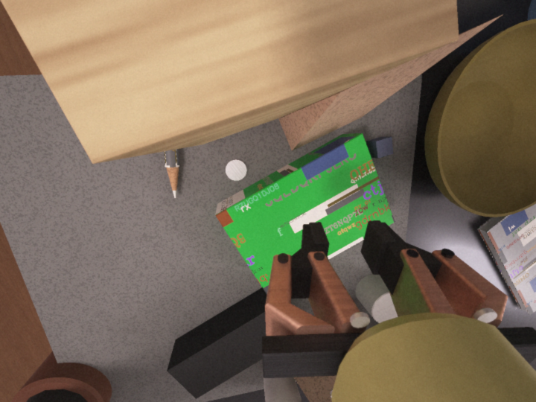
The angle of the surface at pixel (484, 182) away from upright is 58°.
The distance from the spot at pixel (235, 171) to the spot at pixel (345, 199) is 11.1 centimetres.
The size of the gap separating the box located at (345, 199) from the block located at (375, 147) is 1.8 centimetres.
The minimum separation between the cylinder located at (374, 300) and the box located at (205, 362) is 8.2 centimetres.
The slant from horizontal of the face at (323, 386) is 49°.
